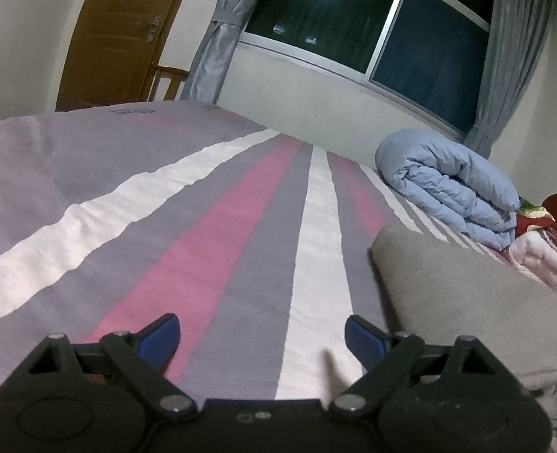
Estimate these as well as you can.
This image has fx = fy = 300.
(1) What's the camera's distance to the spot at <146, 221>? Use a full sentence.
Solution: In camera coordinates, the spot at <146, 221> has a depth of 24.1 cm.
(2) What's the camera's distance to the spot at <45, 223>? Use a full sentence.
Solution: In camera coordinates, the spot at <45, 223> has a depth of 17.9 cm.
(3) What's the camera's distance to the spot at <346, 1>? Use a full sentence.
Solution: In camera coordinates, the spot at <346, 1> has a depth of 142.8 cm.
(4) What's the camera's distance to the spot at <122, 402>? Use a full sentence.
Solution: In camera coordinates, the spot at <122, 402> has a depth of 5.0 cm.
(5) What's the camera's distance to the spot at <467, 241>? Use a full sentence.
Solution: In camera coordinates, the spot at <467, 241> has a depth of 75.8 cm.
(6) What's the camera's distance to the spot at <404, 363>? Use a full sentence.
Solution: In camera coordinates, the spot at <404, 363> has a depth of 7.5 cm.
